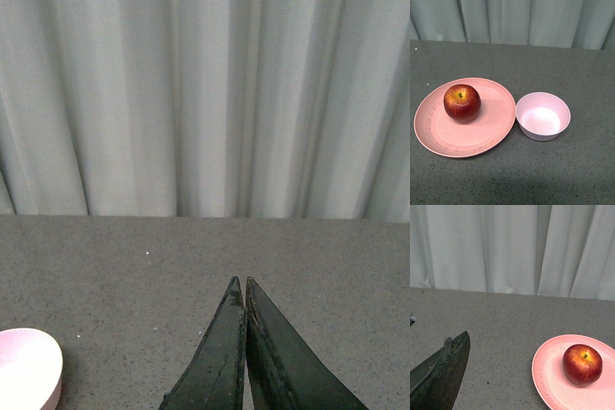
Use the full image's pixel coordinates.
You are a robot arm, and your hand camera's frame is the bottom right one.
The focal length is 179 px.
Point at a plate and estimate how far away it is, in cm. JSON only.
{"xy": [549, 374], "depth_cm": 39.4}
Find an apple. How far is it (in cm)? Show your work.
Location: (582, 365)
Endpoints: (582, 344), (582, 387)
Size in the image = 387 - 344 = 43 px
Physical size ≈ 8.6 cm
Depth = focal length * physical size / size in the image = 179 * 8.6 / 43 = 35.8 cm
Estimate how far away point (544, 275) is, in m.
0.646
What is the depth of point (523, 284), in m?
0.677
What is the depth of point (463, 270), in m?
0.655
